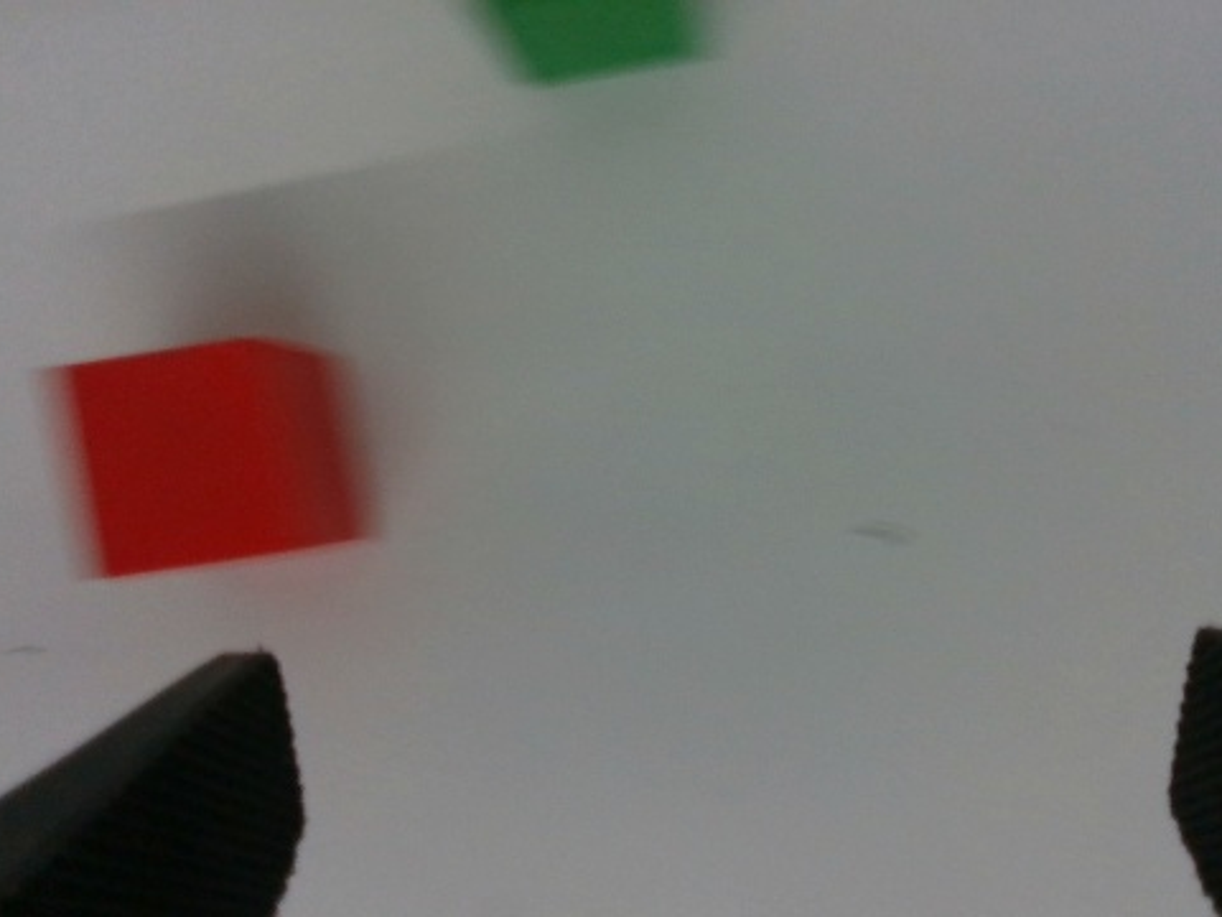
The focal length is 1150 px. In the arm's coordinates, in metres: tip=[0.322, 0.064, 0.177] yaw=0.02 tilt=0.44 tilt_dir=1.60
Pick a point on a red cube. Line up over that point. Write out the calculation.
Red cube: pixel (215, 457)
Where the gripper would land: (722, 648)
Offset right in the picture ≈ -0.113 m
Offset up in the picture ≈ 0.046 m
Picture right, in the arm's axes = (cos(yaw), sin(yaw)) = (cos(0.02), sin(0.02)) = (1.000, 0.020)
Picture up, in the arm's axes = (-sin(yaw), cos(yaw)) = (-0.020, 1.000)
Move = offset right * picture right + offset up * picture up = -0.113 * (1.000, 0.020) + 0.046 * (-0.020, 1.000) = (-0.114, 0.044) m
New position = tip + move = (0.322, 0.064) + (-0.114, 0.044) = (0.208, 0.108) m
Distance to move = sqrt((-0.114)^2 + 0.044^2) = 0.122 m
Lined up before the move (within 0.02 m)? 0.122 >= 0.02, so no
